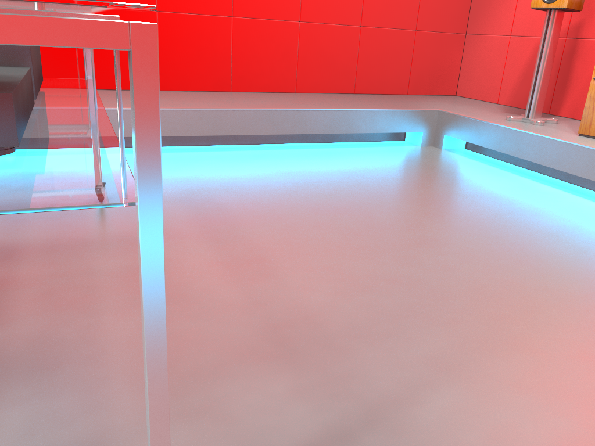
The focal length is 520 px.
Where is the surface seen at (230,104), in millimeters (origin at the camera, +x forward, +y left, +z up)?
(3089, 399, 712)

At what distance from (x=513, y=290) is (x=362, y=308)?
0.49m

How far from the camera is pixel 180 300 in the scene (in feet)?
4.42

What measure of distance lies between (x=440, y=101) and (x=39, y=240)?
3157mm

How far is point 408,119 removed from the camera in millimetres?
3392

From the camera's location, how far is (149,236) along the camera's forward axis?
21.1 inches

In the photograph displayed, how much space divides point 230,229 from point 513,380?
1069 millimetres

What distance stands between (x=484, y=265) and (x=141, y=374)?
113 centimetres

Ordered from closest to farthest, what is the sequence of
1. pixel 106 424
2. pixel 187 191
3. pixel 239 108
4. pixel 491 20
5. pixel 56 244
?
pixel 106 424 < pixel 56 244 < pixel 187 191 < pixel 239 108 < pixel 491 20

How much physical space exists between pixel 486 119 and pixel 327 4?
146 centimetres

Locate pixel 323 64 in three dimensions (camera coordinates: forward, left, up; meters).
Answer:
(3.88, -0.20, 1.19)

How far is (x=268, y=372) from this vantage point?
1086mm

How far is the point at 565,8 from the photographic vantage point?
2833 millimetres

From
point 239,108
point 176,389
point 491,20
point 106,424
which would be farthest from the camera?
point 491,20

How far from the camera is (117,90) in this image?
56cm

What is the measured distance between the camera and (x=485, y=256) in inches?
69.1

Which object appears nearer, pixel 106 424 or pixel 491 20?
pixel 106 424

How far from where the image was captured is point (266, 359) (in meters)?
1.13

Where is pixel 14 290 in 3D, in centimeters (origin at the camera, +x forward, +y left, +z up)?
(135, 74, -18)

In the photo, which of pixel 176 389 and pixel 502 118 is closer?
pixel 176 389

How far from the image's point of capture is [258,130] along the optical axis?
3020 millimetres

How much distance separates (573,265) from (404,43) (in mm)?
2822

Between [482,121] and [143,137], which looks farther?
[482,121]
